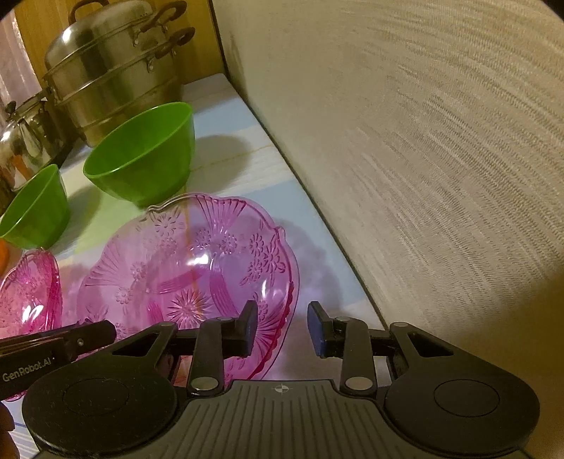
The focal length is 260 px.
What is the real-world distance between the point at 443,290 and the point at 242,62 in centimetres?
45.0

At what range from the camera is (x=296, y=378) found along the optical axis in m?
0.157

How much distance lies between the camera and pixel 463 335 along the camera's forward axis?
0.295ft

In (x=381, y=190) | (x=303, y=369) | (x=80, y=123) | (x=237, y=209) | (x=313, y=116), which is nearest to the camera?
(x=381, y=190)

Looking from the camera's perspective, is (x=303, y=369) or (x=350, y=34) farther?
(x=303, y=369)

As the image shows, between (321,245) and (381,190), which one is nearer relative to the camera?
(381,190)

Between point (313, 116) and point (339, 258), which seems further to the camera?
point (339, 258)

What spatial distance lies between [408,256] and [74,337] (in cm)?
20.4

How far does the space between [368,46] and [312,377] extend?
0.187m

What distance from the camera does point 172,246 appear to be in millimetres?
226

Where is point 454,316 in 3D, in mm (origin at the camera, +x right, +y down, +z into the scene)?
(76, 32, 95)

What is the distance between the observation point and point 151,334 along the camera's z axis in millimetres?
79

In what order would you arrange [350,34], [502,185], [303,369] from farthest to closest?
1. [303,369]
2. [350,34]
3. [502,185]

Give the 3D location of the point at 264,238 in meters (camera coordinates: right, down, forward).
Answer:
(-0.012, -0.004, 0.192)

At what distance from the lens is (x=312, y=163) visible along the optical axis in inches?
9.10

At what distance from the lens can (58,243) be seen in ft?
0.942

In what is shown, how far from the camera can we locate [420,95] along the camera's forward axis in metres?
0.074

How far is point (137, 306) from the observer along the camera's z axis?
0.204 meters

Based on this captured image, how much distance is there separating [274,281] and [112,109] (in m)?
0.432

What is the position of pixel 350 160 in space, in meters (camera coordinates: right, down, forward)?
(0.043, -0.052, 0.154)

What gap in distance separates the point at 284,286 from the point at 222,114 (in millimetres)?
371

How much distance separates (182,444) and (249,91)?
475mm

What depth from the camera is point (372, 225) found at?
15.5cm
